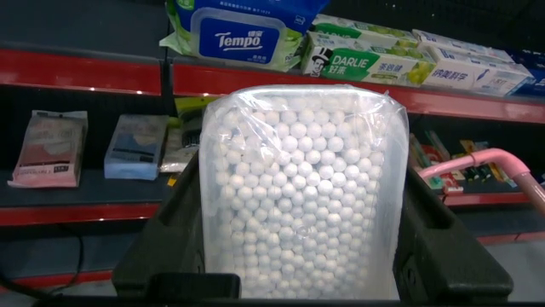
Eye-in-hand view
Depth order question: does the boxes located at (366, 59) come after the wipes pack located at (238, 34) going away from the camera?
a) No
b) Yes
b
